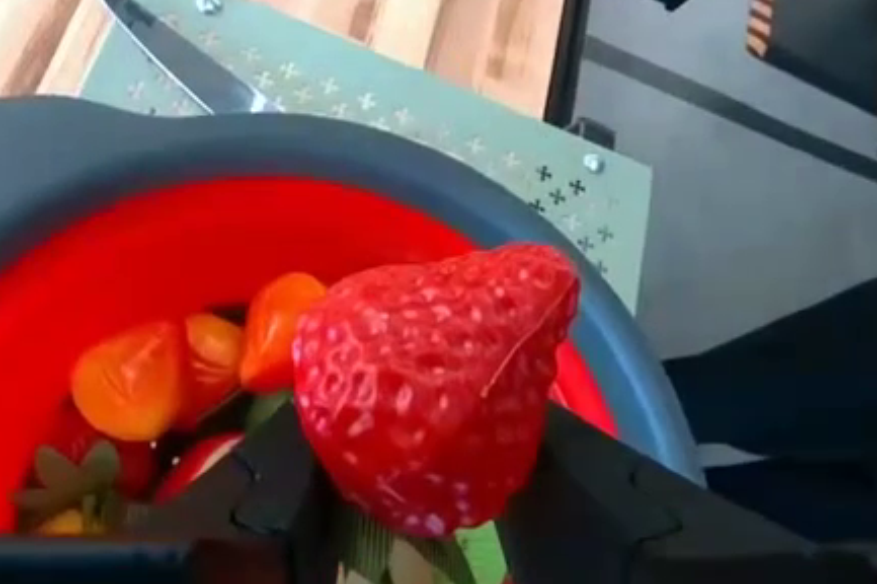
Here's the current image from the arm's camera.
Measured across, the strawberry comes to 29 millimetres.
